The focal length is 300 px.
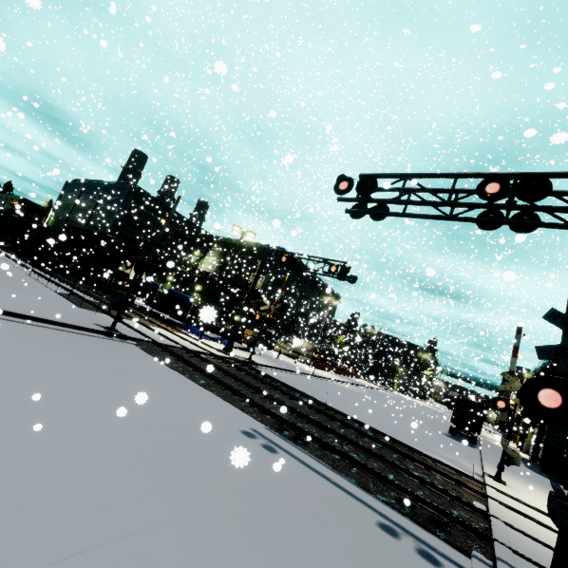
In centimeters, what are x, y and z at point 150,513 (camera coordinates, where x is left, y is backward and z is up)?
(192, -424, -330)

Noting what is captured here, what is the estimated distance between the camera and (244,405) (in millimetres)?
11373

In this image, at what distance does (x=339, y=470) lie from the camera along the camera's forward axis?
8.65 meters

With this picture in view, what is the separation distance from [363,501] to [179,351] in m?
12.3

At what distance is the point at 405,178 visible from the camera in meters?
9.54

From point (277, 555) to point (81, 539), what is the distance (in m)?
2.68

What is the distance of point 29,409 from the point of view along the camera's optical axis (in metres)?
5.69

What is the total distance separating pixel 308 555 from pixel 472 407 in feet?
88.6

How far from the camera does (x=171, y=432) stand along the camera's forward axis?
7001 millimetres

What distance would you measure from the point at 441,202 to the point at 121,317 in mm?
14517

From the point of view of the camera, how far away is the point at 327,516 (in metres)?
6.00

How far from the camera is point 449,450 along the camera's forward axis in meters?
19.3

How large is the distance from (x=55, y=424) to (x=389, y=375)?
75906 millimetres

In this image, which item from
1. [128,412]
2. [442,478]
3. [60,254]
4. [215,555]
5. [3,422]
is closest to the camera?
[215,555]

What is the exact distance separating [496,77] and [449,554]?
9.71m

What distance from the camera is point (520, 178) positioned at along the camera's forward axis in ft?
25.9

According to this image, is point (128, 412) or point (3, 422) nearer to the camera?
point (3, 422)

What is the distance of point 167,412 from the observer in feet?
26.5

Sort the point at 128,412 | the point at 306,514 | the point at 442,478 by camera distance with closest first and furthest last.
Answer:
the point at 306,514 < the point at 128,412 < the point at 442,478

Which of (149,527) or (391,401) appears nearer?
(149,527)

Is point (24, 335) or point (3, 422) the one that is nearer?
point (3, 422)

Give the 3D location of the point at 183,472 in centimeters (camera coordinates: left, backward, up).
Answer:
(189, -558, -354)

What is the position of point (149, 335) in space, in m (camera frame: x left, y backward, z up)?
(7.84, -17.47, -3.04)
